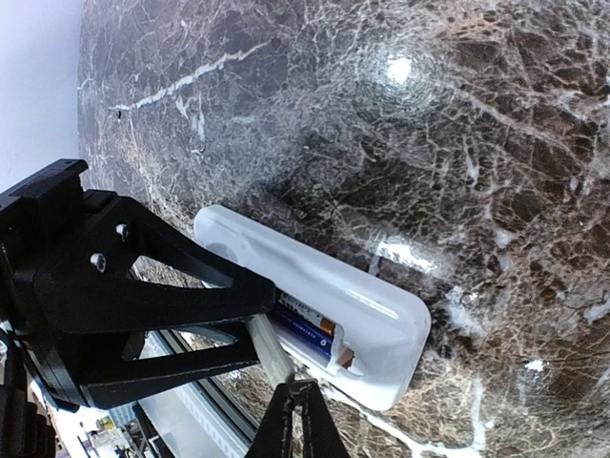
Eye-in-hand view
please estimate depth for the surface at (312, 338)
1: 12 centimeters
2: 4 centimeters
3: 7 centimeters
Answer: 1
Is the surface at (107, 147) in front of the surface at (375, 412), as seen from the camera?
1: No
2: Yes
Answer: 1
How far off is the surface at (370, 181) from whoever took this picture?
1: 3 centimeters
2: 20 centimeters
3: 6 centimeters
4: 11 centimeters
Answer: 4
Determine whether the surface at (100, 421) is positioned at a distance of less than 100 centimeters from the camera.
1: No
2: Yes
Answer: 1
Does the surface at (156, 227) sit beyond the 20 centimeters mark from the camera?
1: Yes
2: No
Answer: 2
Find the distance between the surface at (474, 221) and the camera.
1: 6 centimeters
2: 9 centimeters
Answer: 2
